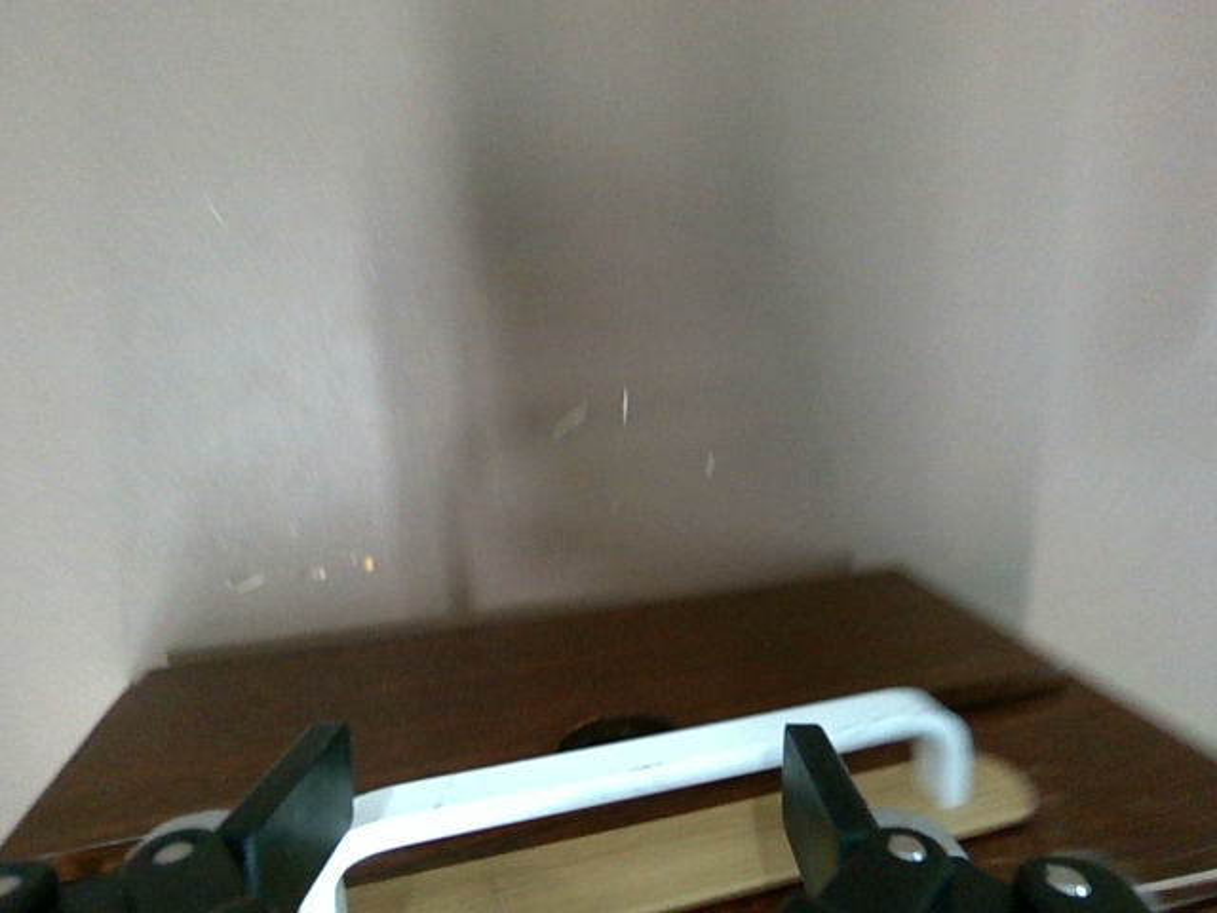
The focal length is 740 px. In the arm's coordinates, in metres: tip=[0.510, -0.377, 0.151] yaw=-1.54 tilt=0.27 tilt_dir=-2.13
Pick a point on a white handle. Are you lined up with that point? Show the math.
White handle: at (647, 763)
Where the gripper would land: (506, 528)
Gap right in the image ≈ 0.019 m
Gap up in the image ≈ -0.011 m
Image right, in the arm's axes = (cos(yaw), sin(yaw)) = (cos(-1.54), sin(-1.54)) = (0.031, -1.000)
Image up, in the arm's axes = (-sin(yaw), cos(yaw)) = (1.000, 0.031)
Move = gap right · image right + gap up · image up = 0.019 · (0.031, -1.000) + (-0.011) · (1.000, 0.031) = (-0.010, -0.019) m
New position = tip + move = (0.510, -0.377) + (-0.010, -0.019) = (0.500, -0.396) m
Length of the move = √((-0.010)² + (-0.019)²) = 0.021 m
Lined up (within 0.02 m)? 0.021 ≥ 0.02, so no
